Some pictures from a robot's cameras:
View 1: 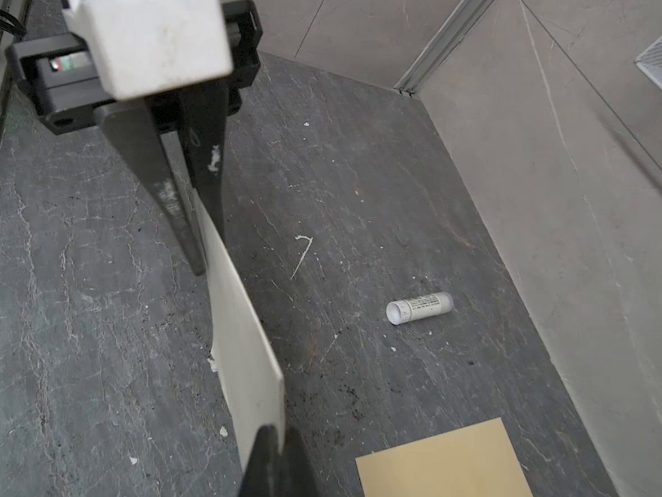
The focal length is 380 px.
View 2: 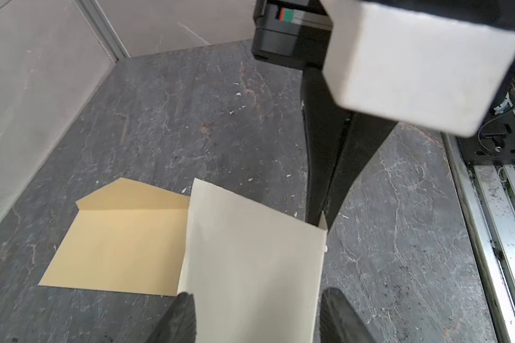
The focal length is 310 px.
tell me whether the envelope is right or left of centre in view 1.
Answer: Right.
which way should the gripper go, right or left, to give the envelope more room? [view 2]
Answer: Right.
